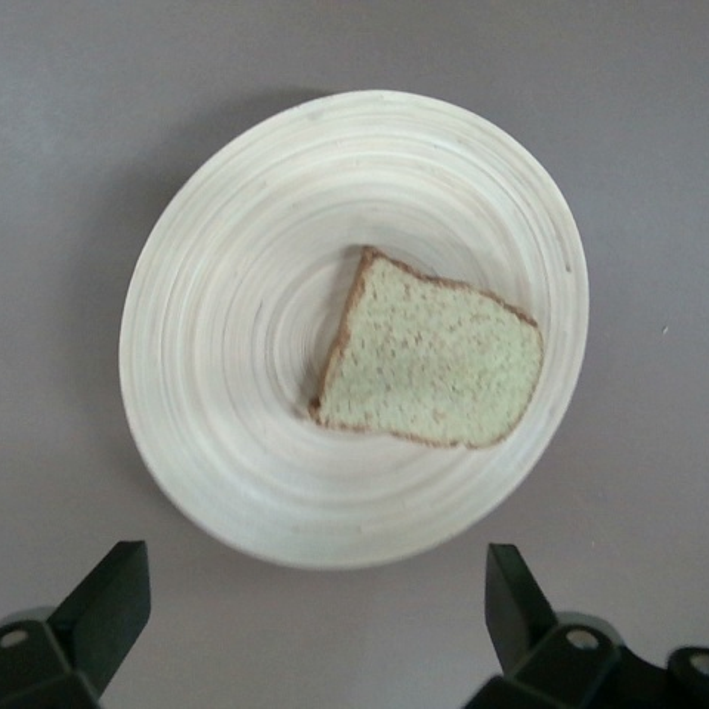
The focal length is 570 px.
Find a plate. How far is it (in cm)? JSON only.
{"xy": [244, 296], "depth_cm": 34.4}
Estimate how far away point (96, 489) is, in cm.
36.9
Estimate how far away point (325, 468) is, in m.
0.395
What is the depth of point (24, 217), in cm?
31.0
